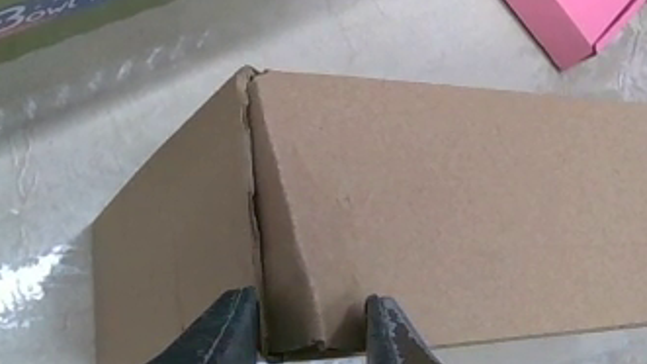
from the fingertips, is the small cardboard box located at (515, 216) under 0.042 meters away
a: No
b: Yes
a
